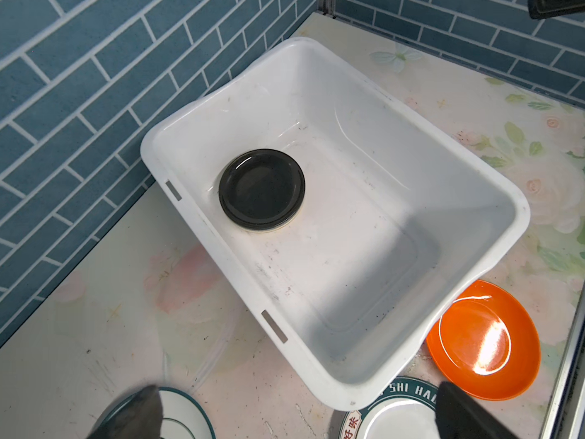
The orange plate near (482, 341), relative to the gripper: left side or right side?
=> My answer: right.
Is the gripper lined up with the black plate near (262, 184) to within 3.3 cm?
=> no
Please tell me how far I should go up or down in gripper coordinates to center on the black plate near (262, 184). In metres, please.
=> For the arm to point straight at the black plate near (262, 184), its up/down shift in the end effector's frame is 0.060 m down.
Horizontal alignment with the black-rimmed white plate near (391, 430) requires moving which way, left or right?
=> Hmm, right.
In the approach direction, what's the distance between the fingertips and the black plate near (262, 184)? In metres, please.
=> Something like 0.419 m.
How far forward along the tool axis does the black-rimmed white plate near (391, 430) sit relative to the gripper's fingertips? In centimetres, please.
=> About 15.6 cm.
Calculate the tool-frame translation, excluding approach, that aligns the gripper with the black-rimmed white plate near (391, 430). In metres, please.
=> It's 0.128 m to the right and 0.287 m down.
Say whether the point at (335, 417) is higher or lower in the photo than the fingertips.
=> In the photo, the point at (335, 417) appears lower than the fingertips.
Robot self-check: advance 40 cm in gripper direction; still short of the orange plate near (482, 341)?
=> no
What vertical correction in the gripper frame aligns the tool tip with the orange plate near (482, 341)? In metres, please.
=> The gripper's vertical error to the orange plate near (482, 341), expressed in its own frame, is 0.218 m down.
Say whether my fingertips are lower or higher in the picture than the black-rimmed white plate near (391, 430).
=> The fingertips are higher in the picture.
